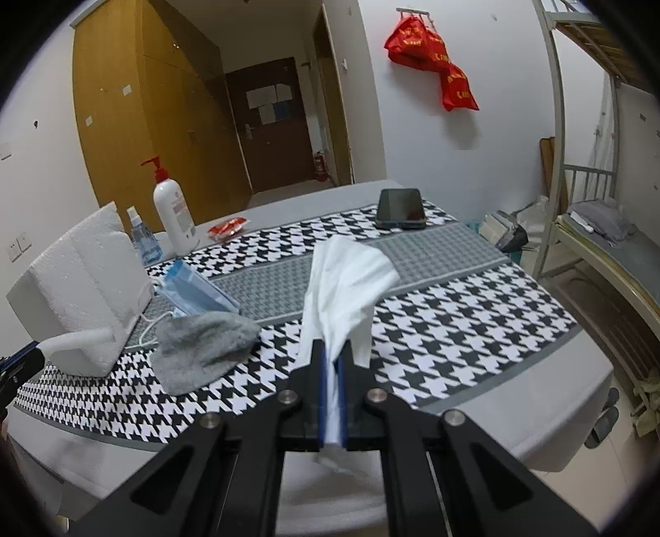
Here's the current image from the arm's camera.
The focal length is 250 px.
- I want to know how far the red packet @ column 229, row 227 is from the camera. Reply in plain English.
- Seen from the camera, the red packet @ column 229, row 227 lies at a depth of 43.0 centimetres.
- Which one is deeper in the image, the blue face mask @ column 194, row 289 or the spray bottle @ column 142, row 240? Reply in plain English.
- When the spray bottle @ column 142, row 240 and the blue face mask @ column 194, row 289 are compared by camera distance, the farther is the spray bottle.
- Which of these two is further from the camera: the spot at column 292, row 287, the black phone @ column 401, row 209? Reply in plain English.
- Between the spot at column 292, row 287 and the black phone @ column 401, row 209, the object deeper in the scene is the black phone @ column 401, row 209.
